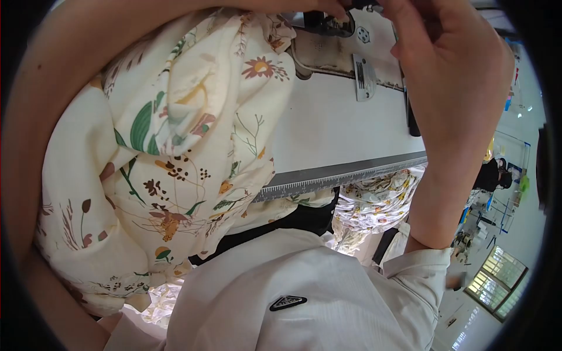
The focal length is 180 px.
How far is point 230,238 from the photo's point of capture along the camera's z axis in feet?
0.98

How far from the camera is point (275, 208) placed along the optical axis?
343 mm

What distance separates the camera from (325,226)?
410mm

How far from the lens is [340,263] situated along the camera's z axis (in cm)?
26.2

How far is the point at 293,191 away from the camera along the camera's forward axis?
212 mm

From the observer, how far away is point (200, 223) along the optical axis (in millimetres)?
111

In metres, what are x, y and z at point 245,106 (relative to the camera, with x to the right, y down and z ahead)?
(-0.020, -0.041, 0.112)

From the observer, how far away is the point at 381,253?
1701 millimetres

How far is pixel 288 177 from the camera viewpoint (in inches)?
7.76

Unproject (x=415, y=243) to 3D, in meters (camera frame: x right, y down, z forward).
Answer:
(0.229, 0.120, 0.209)

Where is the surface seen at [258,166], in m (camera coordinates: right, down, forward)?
(-0.012, -0.003, 0.130)

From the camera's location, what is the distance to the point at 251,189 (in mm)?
160
